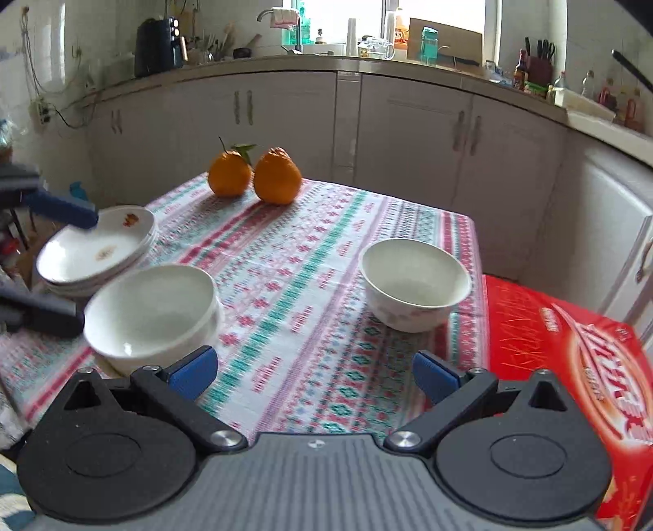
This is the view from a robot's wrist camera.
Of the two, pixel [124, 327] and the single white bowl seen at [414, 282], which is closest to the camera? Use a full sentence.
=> Out of pixel [124, 327] and the single white bowl seen at [414, 282], closest to the camera is pixel [124, 327].
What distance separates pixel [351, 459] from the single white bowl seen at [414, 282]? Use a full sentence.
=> A string stretched from pixel [351, 459] to the single white bowl seen at [414, 282] would measure 11.5 in.
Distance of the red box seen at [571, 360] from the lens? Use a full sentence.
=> In this image, the depth of the red box seen at [571, 360] is roughly 10.2 in.
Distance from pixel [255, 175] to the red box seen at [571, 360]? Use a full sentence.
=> The vector from the red box seen at [571, 360] to pixel [255, 175] has a length of 20.9 in.
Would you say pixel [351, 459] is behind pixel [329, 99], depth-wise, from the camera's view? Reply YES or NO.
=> NO
